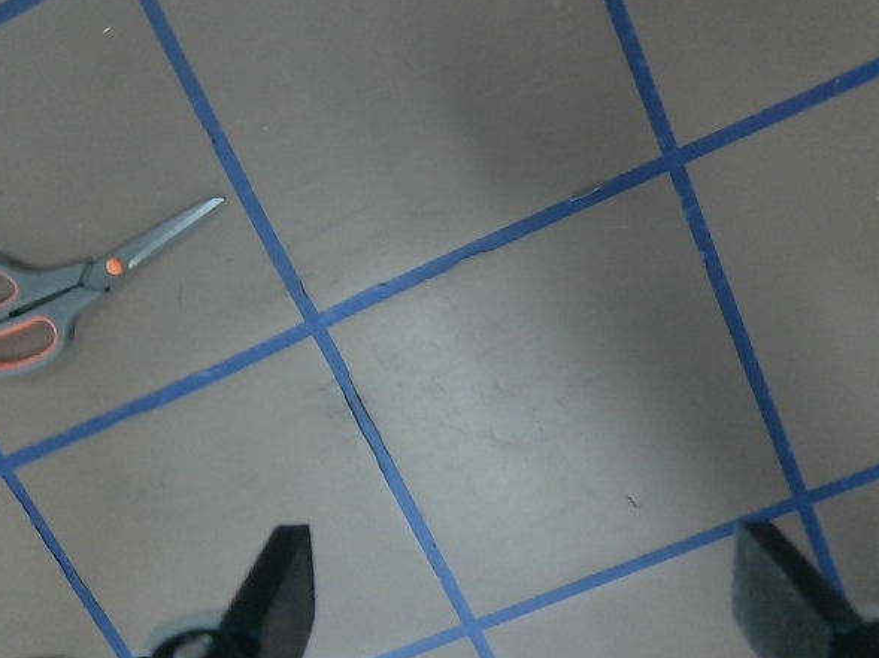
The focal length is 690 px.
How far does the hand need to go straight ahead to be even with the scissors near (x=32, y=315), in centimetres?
28
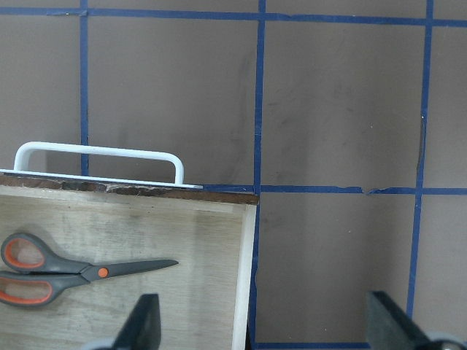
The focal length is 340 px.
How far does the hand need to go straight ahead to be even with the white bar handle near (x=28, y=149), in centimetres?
18
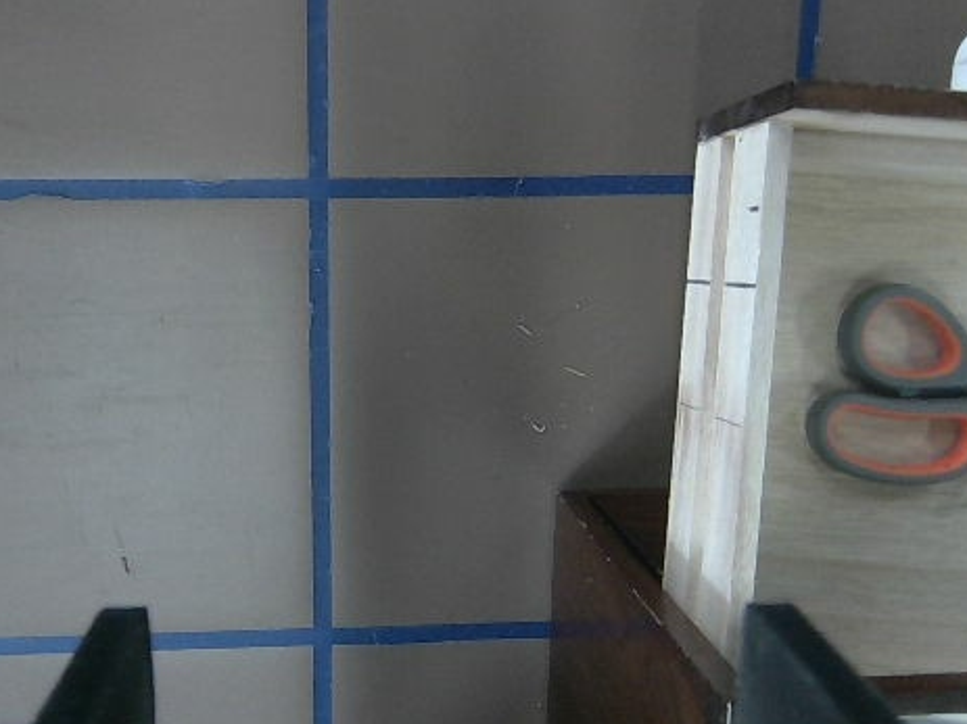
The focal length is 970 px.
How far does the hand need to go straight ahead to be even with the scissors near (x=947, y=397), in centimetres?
23
